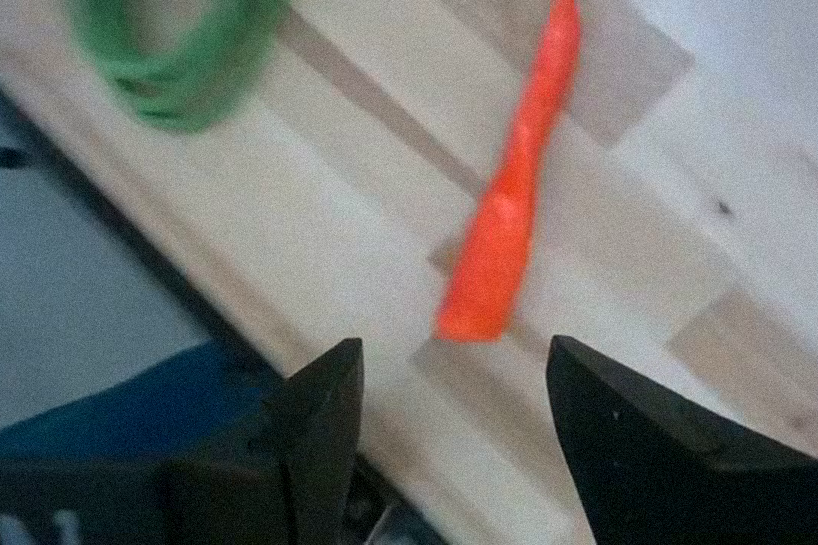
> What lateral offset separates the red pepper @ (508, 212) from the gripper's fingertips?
About 2.9 cm right, I think.
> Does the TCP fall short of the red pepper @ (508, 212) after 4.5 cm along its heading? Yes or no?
Yes
